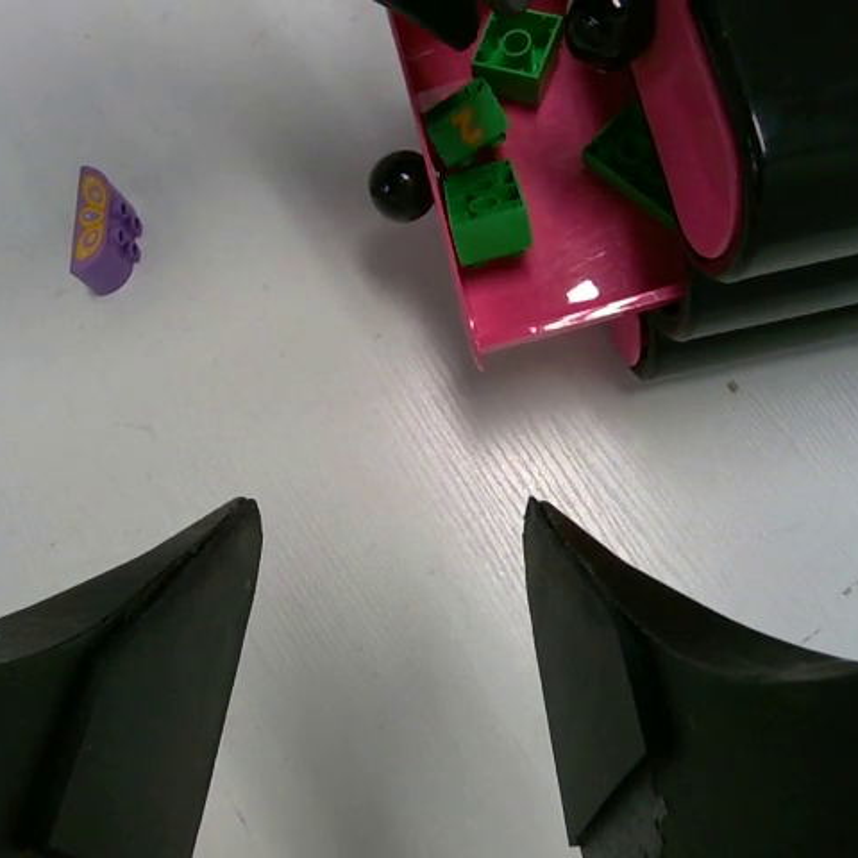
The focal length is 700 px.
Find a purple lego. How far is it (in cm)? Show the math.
Pixel: (108, 227)
Opposite edges: (102, 294), (112, 186)
Apparent size = √((112 − 102)² + (294 − 186)²) = 108 px
Physical size ≈ 6.0 cm
Distance from the camera = focal length × physical size ÷ apparent size = 700 × 6.0 ÷ 108 = 38.9 cm
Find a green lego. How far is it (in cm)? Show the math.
Pixel: (488, 224)
Opposite edges: (475, 169), (497, 257)
Apparent size = √((497 − 475)² + (257 − 169)²) = 91 px
Physical size ≈ 4.0 cm
Distance from the camera = focal length × physical size ÷ apparent size = 700 × 4.0 ÷ 91 = 30.8 cm
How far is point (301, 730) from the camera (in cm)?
34.3
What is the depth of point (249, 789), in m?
0.34
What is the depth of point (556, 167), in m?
0.31
